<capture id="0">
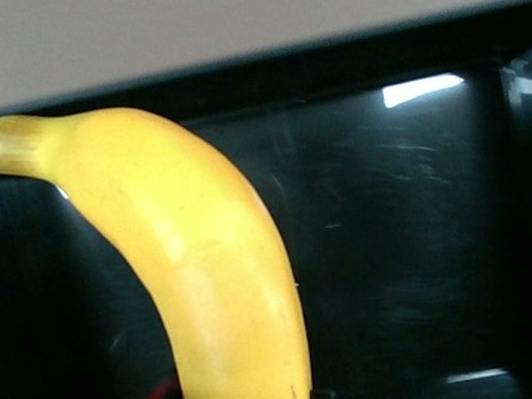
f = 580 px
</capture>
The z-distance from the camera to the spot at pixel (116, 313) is 34.4cm.
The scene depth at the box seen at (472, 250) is 33.4cm.
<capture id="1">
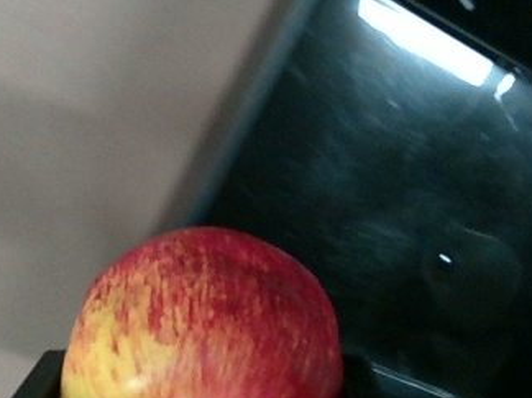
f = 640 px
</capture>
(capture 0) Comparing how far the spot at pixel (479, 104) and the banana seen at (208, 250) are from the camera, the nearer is the banana seen at (208, 250).
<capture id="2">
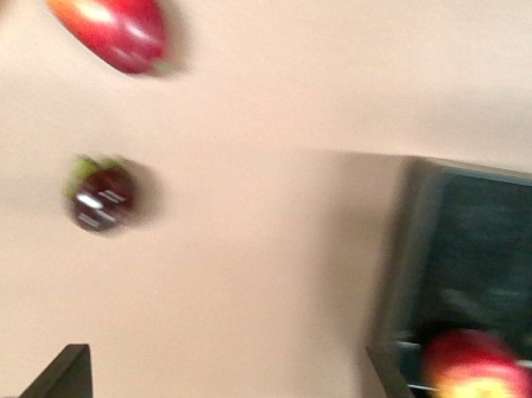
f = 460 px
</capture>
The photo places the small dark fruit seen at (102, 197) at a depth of 36.6cm.
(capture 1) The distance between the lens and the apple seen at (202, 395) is 13.0cm.
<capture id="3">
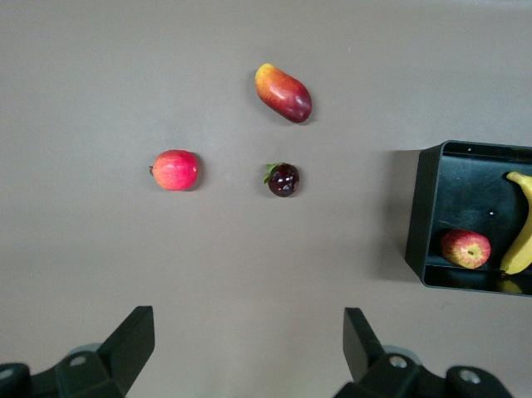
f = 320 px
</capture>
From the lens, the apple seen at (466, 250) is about 55.8cm away.
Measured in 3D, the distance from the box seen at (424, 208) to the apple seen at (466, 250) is 10.5cm.
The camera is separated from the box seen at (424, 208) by 55.4cm.
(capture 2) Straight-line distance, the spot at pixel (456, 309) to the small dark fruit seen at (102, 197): 32.6cm.
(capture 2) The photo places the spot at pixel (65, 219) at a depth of 42.7cm.
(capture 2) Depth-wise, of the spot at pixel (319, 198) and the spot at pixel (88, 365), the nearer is the spot at pixel (88, 365).
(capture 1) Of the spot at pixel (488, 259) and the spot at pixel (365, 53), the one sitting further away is the spot at pixel (488, 259).
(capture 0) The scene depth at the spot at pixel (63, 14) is 33.7cm.
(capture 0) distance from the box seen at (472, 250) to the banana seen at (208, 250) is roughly 23.6cm
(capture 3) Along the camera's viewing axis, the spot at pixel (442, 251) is 59.4cm out.
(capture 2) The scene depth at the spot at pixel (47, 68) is 39.1cm.
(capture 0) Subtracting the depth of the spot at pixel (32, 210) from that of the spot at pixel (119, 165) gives -19.0cm.
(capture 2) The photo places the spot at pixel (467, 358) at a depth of 38.0cm.
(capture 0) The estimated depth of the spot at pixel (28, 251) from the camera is 33.6cm.
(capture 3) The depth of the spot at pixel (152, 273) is 65.6cm.
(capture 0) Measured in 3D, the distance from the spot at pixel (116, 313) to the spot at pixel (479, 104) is 24.7cm.
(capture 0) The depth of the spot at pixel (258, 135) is 33.4cm.
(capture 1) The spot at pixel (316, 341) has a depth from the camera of 14.3cm.
